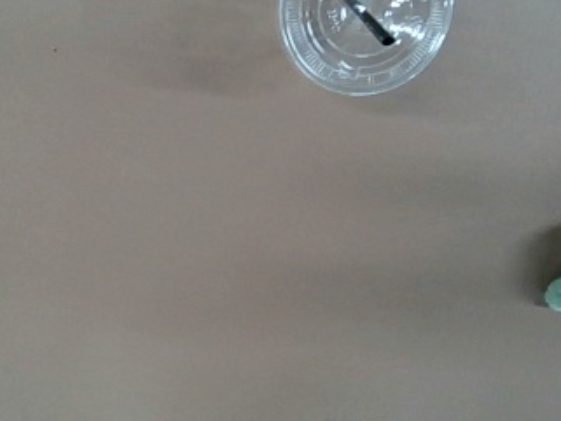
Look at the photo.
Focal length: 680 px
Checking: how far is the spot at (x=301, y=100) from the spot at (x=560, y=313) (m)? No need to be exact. About 0.30 m.
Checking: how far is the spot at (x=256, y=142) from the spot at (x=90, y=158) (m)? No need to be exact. About 0.14 m.
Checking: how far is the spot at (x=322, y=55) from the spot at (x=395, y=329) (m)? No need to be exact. About 0.31 m.
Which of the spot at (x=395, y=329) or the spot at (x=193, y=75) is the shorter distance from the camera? The spot at (x=193, y=75).
